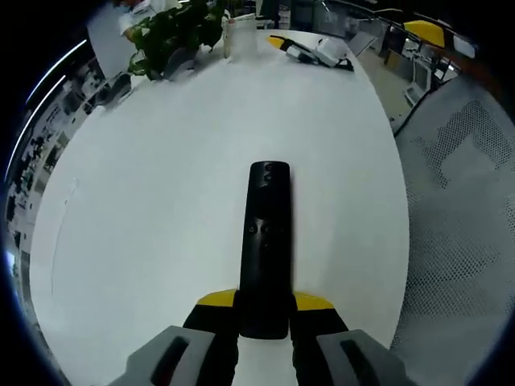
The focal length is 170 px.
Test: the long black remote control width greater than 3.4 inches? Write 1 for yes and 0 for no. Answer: 0
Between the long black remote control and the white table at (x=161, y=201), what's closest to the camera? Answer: The long black remote control
